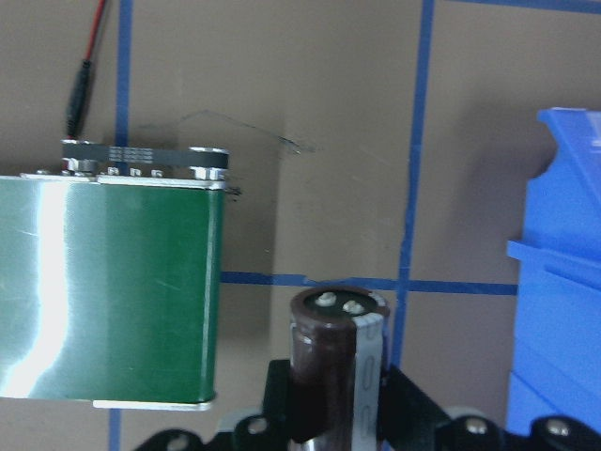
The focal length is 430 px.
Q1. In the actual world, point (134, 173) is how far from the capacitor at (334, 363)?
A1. 22.4 cm

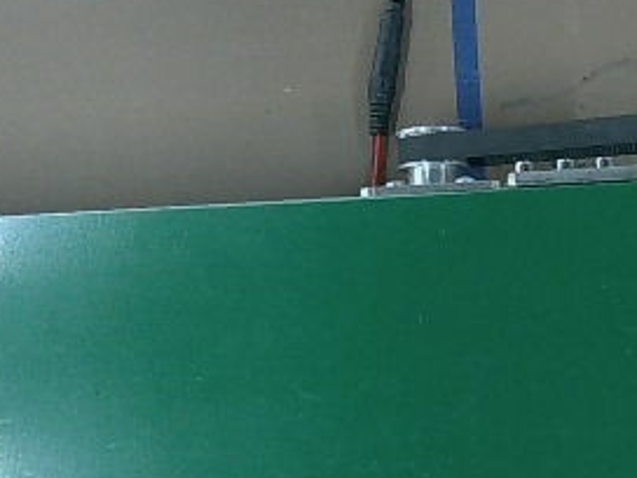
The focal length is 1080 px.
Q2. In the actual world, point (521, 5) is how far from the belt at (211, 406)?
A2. 20.8 cm

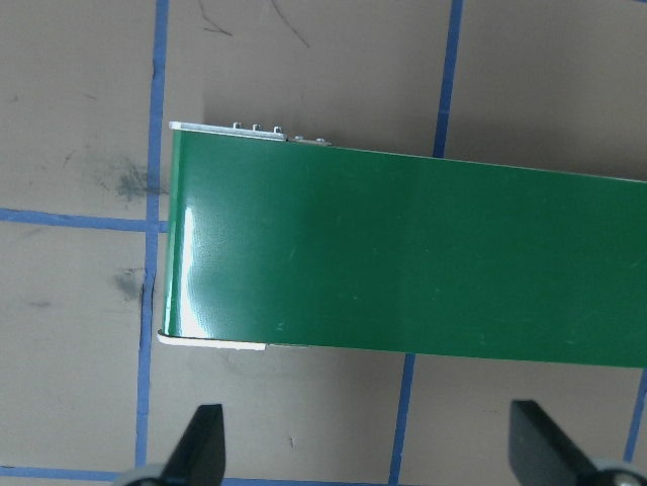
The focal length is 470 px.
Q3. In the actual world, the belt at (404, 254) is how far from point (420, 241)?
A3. 1.5 cm

